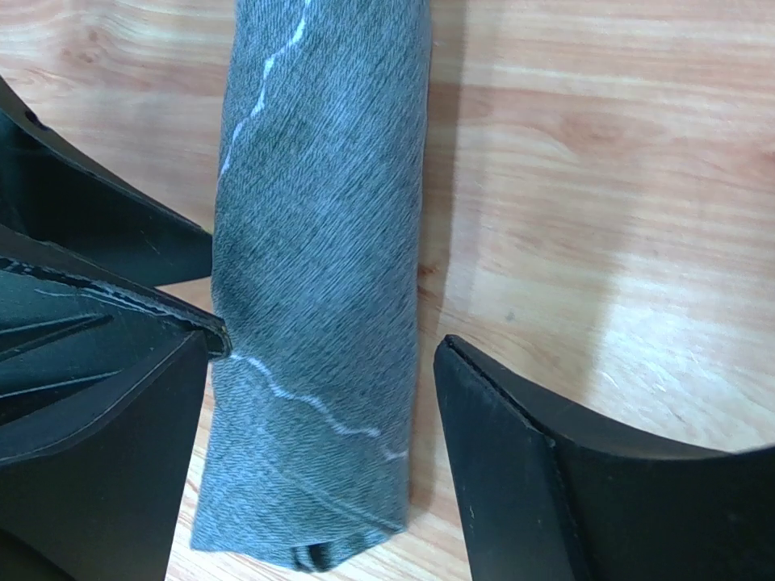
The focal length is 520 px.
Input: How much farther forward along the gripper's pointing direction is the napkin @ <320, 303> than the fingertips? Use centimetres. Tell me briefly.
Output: Something like 1.8 centimetres.
